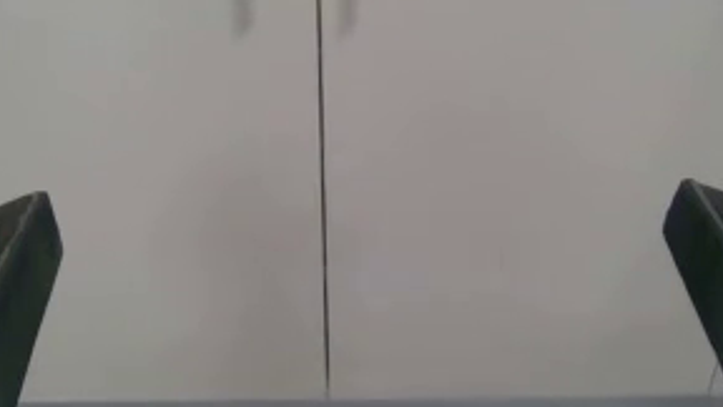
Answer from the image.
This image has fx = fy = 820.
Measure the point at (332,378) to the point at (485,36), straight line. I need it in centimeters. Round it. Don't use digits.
Forty centimetres.
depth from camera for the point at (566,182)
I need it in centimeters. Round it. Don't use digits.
Seventy-six centimetres.
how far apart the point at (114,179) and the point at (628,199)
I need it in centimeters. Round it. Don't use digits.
Forty-seven centimetres.
